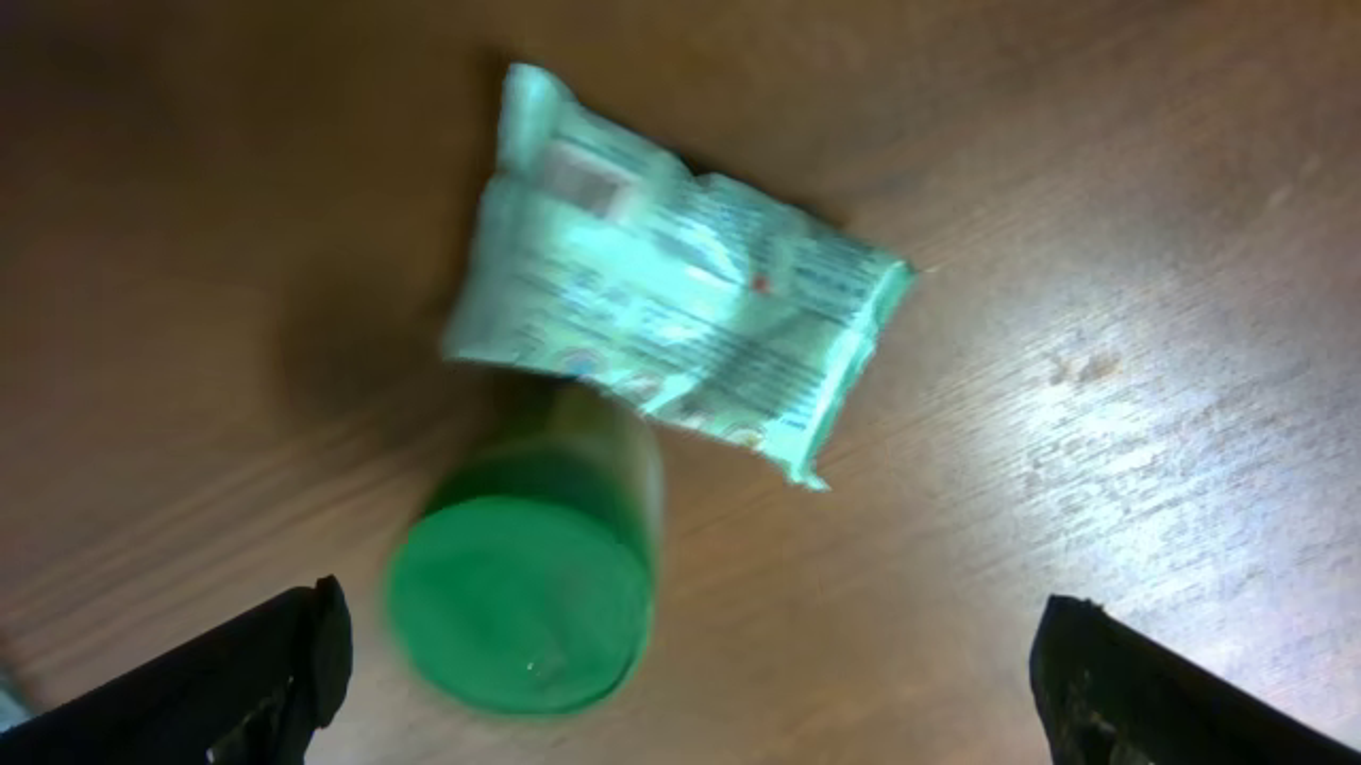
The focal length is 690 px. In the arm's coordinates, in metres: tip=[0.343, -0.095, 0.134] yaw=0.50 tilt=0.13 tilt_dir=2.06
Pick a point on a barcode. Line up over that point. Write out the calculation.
Barcode: pixel (583, 181)
Where the gripper would land: (675, 388)
Error right in the picture ≈ -0.026 m
Error up in the picture ≈ 0.057 m
Picture right, in the arm's axes = (cos(yaw), sin(yaw)) = (cos(0.50), sin(0.50)) = (0.878, 0.479)
Picture up, in the arm's axes = (-sin(yaw), cos(yaw)) = (-0.479, 0.878)
Move = error right × picture right + error up × picture up = -0.026 × (0.878, 0.479) + 0.057 × (-0.479, 0.878) = (-0.050, 0.038) m
Target = tip + move = (0.343, -0.095) + (-0.050, 0.038) = (0.293, -0.057) m
Length of the move = √((-0.050)² + 0.038²) = 0.063 m
Already lined up (within 0.02 m)? 0.063 ≥ 0.02, so no
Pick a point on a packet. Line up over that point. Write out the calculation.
Packet: pixel (664, 287)
Where the gripper would land: (675, 388)
Error right in the picture ≈ -0.003 m
Error up in the picture ≈ 0.028 m
Picture right, in the arm's axes = (cos(yaw), sin(yaw)) = (cos(0.50), sin(0.50)) = (0.878, 0.479)
Picture up, in the arm's axes = (-sin(yaw), cos(yaw)) = (-0.479, 0.878)
Move = error right × picture right + error up × picture up = -0.003 × (0.878, 0.479) + 0.028 × (-0.479, 0.878) = (-0.016, 0.023) m
Target = tip + move = (0.343, -0.095) + (-0.016, 0.023) = (0.327, -0.072) m
Length of the move = √((-0.016)² + 0.023²) = 0.028 m
Already lined up (within 0.02 m)? 0.028 ≥ 0.02, so no
